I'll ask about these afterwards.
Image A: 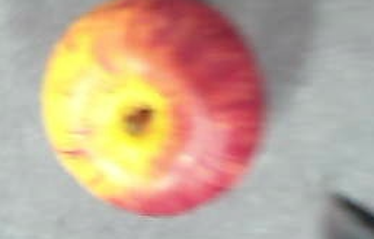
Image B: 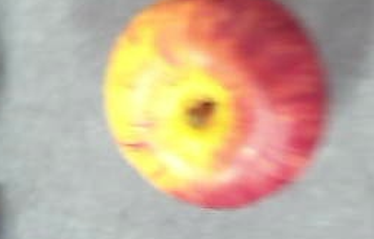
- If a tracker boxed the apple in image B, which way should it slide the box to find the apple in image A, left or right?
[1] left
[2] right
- [1] left
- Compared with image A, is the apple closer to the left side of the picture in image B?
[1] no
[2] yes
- [1] no
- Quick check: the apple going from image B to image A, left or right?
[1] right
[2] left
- [2] left
